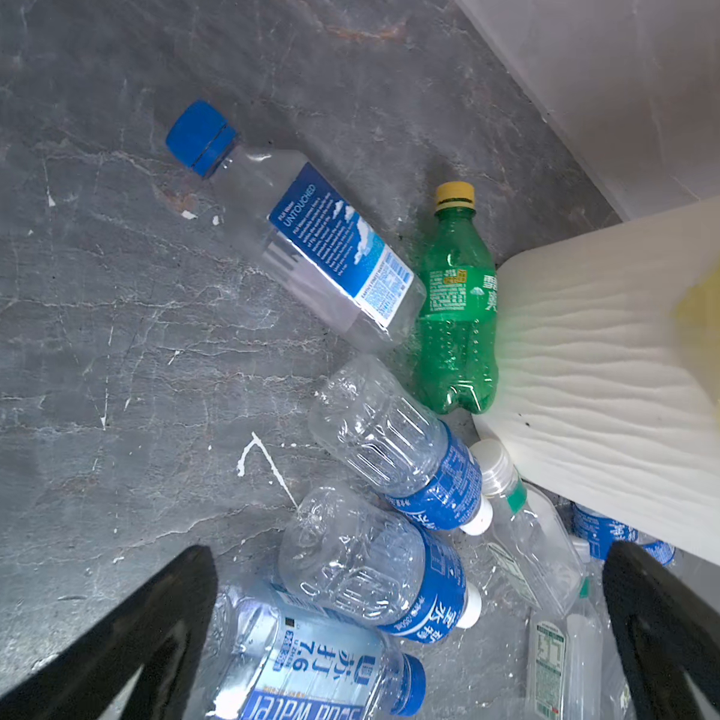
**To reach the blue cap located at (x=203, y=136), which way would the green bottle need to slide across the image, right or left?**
Left

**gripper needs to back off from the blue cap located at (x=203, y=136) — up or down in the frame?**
Down

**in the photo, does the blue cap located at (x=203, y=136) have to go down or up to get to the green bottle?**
Down

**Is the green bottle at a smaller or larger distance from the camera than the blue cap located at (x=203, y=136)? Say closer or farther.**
Farther

